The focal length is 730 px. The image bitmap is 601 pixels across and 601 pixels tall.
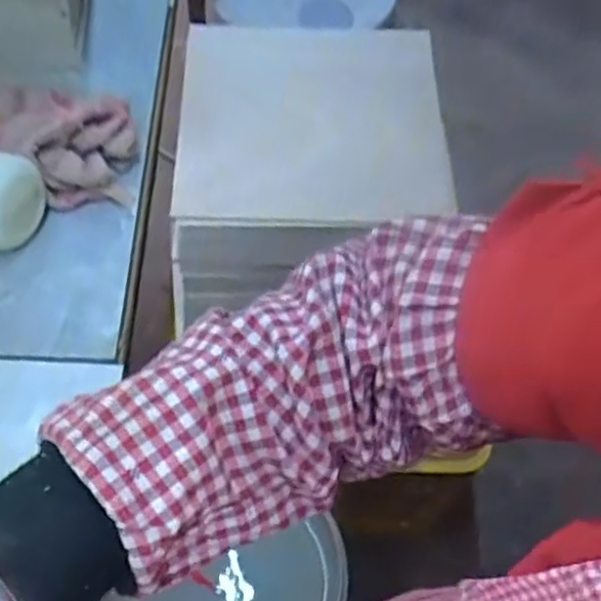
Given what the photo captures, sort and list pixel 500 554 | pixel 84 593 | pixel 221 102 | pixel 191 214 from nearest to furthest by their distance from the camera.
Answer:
1. pixel 84 593
2. pixel 191 214
3. pixel 221 102
4. pixel 500 554

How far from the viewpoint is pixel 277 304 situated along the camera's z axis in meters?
0.314

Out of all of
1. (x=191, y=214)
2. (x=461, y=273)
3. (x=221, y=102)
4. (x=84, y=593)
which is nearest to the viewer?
(x=84, y=593)

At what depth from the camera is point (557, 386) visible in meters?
0.239

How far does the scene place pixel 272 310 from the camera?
1.015ft

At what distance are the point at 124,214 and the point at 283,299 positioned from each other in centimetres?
27.6

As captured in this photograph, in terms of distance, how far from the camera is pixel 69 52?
619 millimetres

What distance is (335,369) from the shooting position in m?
0.295

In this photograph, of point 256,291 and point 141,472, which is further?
point 256,291

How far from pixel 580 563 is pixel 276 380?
132mm

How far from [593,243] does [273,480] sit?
0.487 ft

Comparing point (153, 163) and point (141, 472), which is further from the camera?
point (153, 163)

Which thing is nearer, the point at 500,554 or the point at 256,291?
the point at 256,291

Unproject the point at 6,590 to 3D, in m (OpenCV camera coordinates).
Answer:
(-0.101, 0.100, 0.237)

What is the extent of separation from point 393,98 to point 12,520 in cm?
41.8

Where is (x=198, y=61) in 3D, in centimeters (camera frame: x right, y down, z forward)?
(-7.8, -17.8, 56.8)

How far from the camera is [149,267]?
1.163m

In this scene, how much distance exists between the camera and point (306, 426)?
0.286 meters

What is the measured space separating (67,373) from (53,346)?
0.080ft

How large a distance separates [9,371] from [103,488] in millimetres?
265

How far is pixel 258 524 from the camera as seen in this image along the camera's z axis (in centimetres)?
29.2

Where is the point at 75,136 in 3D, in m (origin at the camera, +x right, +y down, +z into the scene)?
(-0.169, -0.122, 0.553)

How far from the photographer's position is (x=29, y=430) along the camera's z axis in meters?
0.461
